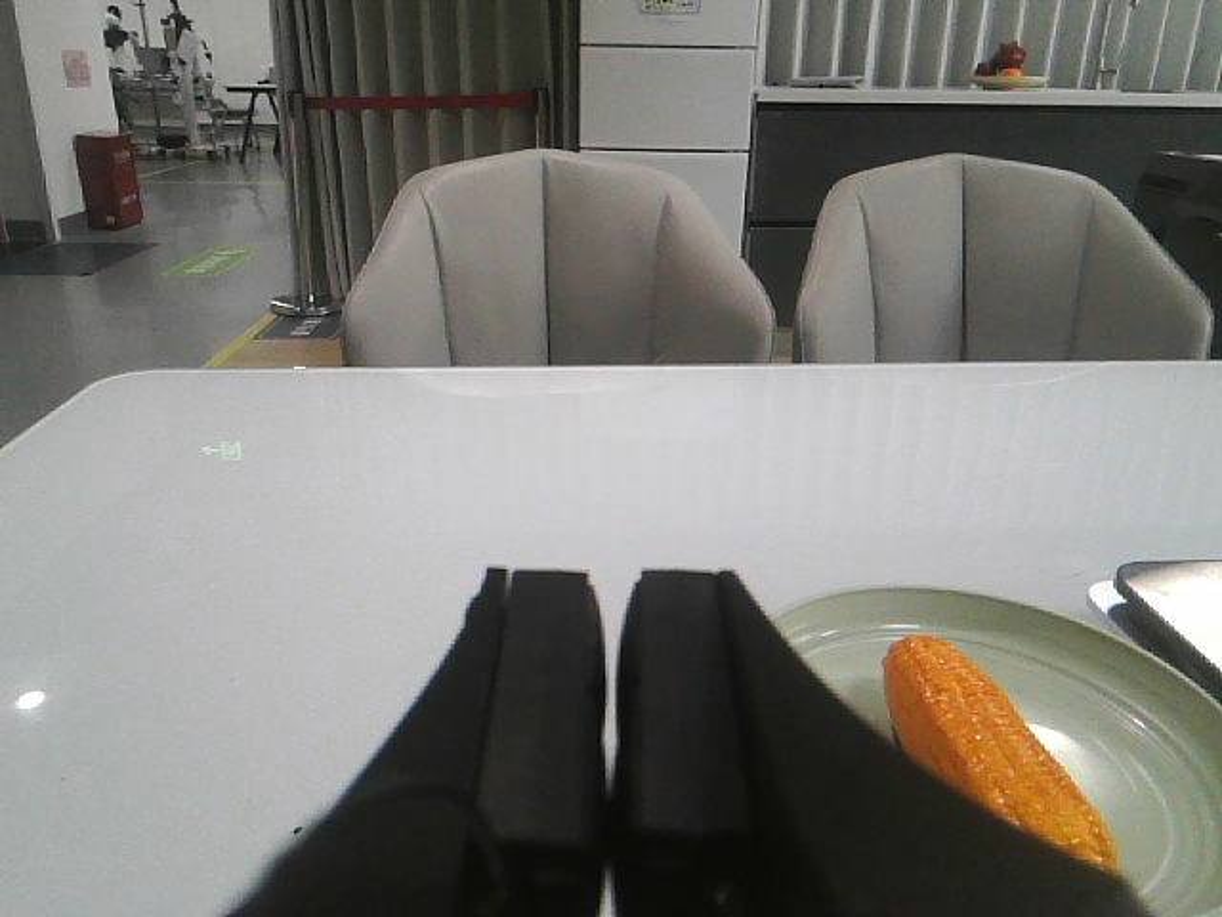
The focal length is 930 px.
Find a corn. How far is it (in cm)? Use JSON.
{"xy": [993, 742], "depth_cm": 32.4}
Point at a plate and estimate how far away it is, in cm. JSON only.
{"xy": [1070, 660], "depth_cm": 42.4}
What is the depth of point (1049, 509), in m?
0.60
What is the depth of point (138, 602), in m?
0.49
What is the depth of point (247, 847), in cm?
33.7
